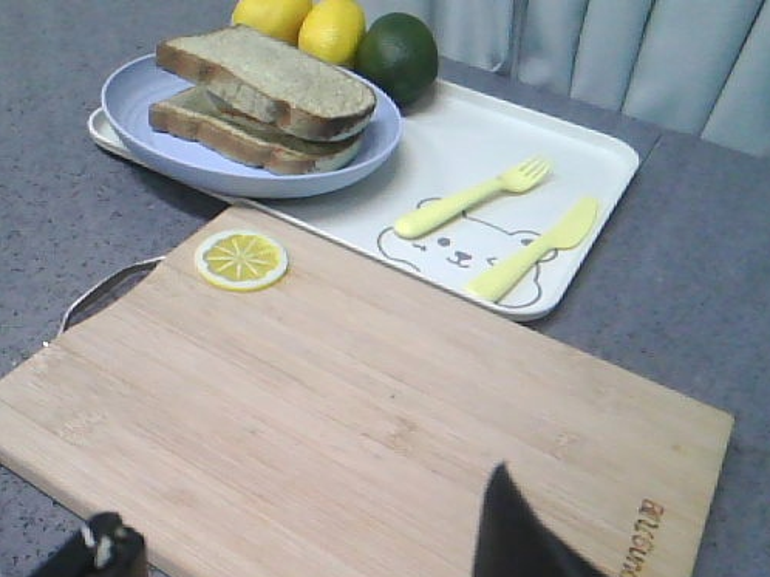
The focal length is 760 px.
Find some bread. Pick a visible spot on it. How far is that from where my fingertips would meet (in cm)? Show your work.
Where the fingertips would meet: pixel (310, 562), depth ~ 11.7 cm
Bread: pixel (275, 84), depth ~ 53.6 cm
Ahead = object depth - fingertip depth = 53.6 - 11.7 = 41.9 cm
Right of the fingertips ~ -1.3 cm
Down from the fingertips ~ -22.1 cm
Distance = sqrt(ahead**2 + right**2 + down**2) = sqrt(41.9**2 + (-1.3)**2 + (-22.1)**2) = 47.4 cm
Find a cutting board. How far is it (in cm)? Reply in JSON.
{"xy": [300, 437], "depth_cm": 38.0}
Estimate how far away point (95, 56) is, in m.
0.700
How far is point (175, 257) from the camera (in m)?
0.474
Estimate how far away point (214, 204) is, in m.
0.547
